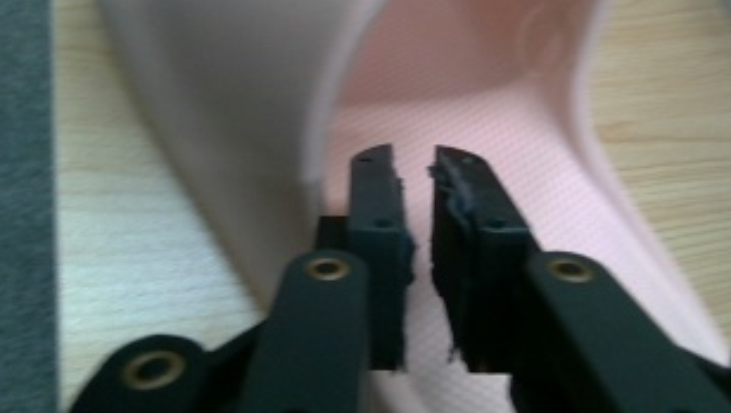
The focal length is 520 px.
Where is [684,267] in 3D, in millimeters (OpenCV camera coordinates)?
(102, 19, 166)

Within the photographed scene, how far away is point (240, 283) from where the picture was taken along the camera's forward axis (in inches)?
5.09

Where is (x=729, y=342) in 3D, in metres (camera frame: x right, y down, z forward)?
(0.112, 0.042, 0.160)

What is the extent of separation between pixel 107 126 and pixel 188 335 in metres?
0.058

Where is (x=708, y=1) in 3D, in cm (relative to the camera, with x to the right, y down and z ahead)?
(14.6, -8.8, 21.5)

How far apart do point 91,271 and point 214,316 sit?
0.101 feet

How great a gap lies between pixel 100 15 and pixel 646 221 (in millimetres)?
176

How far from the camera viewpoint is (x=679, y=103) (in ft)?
0.623

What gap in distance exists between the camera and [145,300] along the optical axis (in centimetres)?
12.3

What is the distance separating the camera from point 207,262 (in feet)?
0.423

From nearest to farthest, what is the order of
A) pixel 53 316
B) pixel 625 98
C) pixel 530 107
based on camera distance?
1. pixel 530 107
2. pixel 625 98
3. pixel 53 316

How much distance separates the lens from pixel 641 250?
16.5 cm

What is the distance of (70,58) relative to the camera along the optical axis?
0.449 ft

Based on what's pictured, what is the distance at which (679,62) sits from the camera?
19.8 cm

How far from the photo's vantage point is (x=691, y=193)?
17.7 cm

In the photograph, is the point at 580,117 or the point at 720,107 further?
the point at 720,107

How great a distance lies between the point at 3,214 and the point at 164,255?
750 mm

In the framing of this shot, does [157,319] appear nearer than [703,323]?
Yes

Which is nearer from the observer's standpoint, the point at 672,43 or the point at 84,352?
the point at 84,352

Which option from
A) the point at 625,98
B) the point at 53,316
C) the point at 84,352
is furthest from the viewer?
the point at 53,316

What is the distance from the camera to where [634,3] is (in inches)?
7.98

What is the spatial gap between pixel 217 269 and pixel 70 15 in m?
0.084

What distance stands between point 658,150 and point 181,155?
15.7 cm
